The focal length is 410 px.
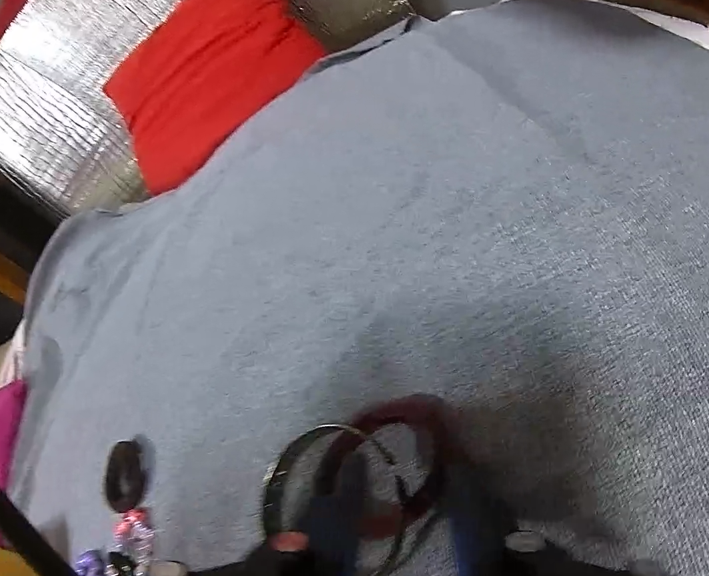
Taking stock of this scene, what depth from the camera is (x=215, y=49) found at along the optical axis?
0.61m

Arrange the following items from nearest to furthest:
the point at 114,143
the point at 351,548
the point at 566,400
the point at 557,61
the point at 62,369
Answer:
the point at 351,548 < the point at 566,400 < the point at 557,61 < the point at 62,369 < the point at 114,143

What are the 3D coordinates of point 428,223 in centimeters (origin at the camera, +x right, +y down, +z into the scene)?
(3.3, -2.9, 18.1)

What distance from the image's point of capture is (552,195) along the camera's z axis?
0.15 m

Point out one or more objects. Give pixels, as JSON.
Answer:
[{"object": "dark red bangle", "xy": [418, 422]}, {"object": "metal bangle", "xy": [288, 469]}]

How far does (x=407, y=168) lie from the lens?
0.22m

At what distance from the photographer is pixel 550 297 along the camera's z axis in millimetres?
128

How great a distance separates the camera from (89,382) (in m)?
0.36

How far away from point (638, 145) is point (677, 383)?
0.11 metres

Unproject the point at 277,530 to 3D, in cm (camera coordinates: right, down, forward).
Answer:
(-3.1, 8.9, 13.3)

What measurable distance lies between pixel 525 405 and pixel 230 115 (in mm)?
648

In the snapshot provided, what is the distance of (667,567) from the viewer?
6.2 centimetres

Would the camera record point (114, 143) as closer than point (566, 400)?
No

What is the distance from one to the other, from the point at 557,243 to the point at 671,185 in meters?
0.06

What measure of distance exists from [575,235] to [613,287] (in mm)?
27

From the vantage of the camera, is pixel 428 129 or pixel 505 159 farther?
pixel 428 129

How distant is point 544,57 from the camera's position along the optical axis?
21.9cm

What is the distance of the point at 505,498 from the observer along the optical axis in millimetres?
100
